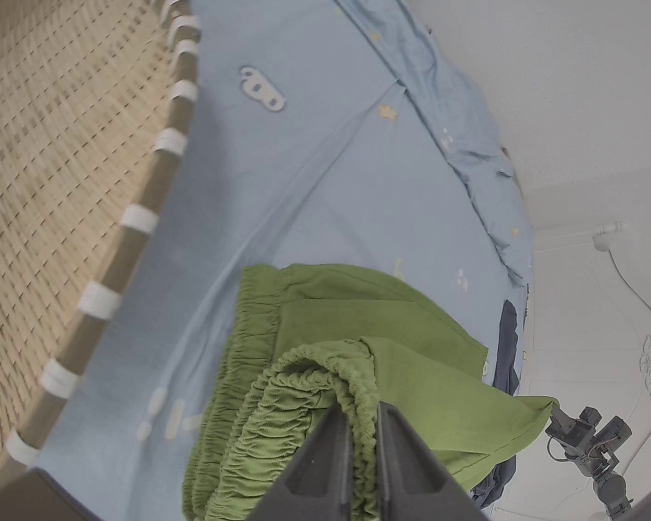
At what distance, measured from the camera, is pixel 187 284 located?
13.1 centimetres

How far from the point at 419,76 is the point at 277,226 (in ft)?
1.34

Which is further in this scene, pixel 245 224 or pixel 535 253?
pixel 535 253

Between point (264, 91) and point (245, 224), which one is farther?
point (264, 91)

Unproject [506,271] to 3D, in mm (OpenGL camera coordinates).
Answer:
(560, -24, -610)

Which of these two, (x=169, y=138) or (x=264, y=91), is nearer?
(x=169, y=138)

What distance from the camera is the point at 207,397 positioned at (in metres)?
0.12

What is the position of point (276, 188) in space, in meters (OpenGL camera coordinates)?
(-0.038, 0.055, -0.178)

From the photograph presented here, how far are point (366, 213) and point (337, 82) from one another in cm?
16.4

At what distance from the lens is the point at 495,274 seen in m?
0.53

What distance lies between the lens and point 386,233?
254 millimetres

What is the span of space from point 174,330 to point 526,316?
1.24 meters

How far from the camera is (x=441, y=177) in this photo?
0.38 meters

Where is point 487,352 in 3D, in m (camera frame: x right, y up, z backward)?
(0.341, -0.195, -0.408)

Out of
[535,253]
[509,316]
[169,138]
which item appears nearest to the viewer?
[169,138]

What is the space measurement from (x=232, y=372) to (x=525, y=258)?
0.87 metres

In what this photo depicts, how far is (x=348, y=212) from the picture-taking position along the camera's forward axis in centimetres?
22.3

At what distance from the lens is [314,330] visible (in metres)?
0.16

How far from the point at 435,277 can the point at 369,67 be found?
0.33m

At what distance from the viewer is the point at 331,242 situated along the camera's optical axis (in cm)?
20.4

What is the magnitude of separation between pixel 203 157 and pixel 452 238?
36.9 centimetres

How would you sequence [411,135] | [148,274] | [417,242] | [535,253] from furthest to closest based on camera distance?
[535,253] → [411,135] → [417,242] → [148,274]

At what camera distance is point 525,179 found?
4.000 ft
